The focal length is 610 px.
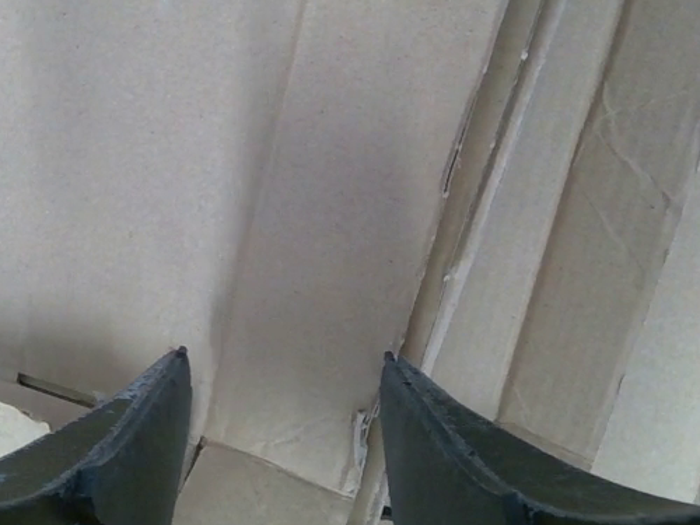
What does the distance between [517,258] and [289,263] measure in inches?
2.24

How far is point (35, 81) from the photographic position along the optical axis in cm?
16.1

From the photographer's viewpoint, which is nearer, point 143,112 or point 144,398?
point 144,398

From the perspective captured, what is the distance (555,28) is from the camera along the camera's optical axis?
0.455 ft

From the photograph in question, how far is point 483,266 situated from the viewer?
150 millimetres

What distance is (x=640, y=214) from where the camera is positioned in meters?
0.16

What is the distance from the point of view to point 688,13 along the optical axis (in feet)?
0.50

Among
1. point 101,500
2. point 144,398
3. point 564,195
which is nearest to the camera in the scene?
point 101,500

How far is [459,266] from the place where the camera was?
145 millimetres

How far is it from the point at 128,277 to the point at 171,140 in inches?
1.57

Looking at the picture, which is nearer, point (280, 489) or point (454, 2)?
point (454, 2)

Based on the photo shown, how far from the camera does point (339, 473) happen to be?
156 mm

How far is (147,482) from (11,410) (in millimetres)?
82

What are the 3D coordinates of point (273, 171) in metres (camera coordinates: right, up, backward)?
(-0.020, 0.023, -0.153)

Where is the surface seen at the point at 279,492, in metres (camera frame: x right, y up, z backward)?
(-0.019, -0.061, -0.157)

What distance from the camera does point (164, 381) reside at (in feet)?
0.37

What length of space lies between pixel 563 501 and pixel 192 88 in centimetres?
13.2

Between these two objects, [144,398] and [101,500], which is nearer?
[101,500]

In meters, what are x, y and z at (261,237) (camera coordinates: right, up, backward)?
(-0.023, 0.006, -0.155)

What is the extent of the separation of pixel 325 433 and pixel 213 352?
37mm

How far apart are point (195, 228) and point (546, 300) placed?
0.10m

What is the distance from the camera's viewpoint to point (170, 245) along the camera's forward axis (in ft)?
0.53

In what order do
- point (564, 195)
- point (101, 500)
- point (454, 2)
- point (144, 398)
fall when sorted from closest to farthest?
point (101, 500)
point (144, 398)
point (454, 2)
point (564, 195)
